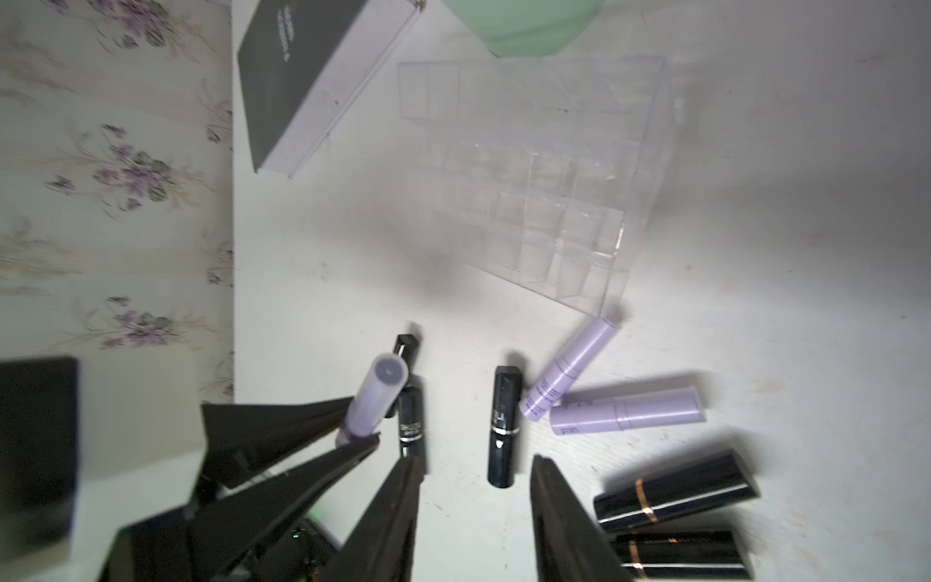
How far the fingers are from the grey book?

About 364 mm.

